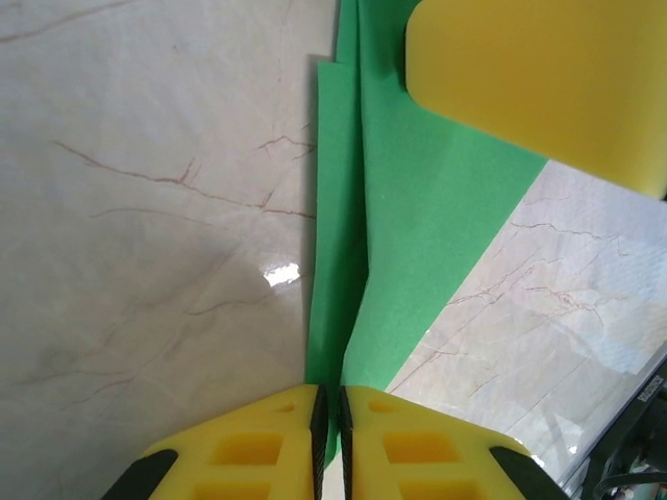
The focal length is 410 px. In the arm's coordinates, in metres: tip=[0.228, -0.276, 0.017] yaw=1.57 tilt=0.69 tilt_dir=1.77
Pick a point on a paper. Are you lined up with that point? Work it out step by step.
Paper: at (417, 229)
Where the gripper would land if lowered straight down: (325, 401)
Offset right in the image: about 0.026 m
Offset up in the image: about 0.037 m
Image right, in the arm's axes = (cos(yaw), sin(yaw)) = (cos(1.57), sin(1.57)) = (0.001, 1.000)
Image up, in the arm's axes = (-sin(yaw), cos(yaw)) = (-1.000, 0.001)
Move = offset right * image right + offset up * image up = 0.026 * (0.001, 1.000) + 0.037 * (-1.000, 0.001) = (-0.037, 0.026) m
Target = tip + move = (0.228, -0.276) + (-0.037, 0.026) = (0.191, -0.250) m
Length of the move = sqrt((-0.037)^2 + 0.026^2) = 0.045 m
Lined up (within 0.02 m)? 0.045 >= 0.02, so no
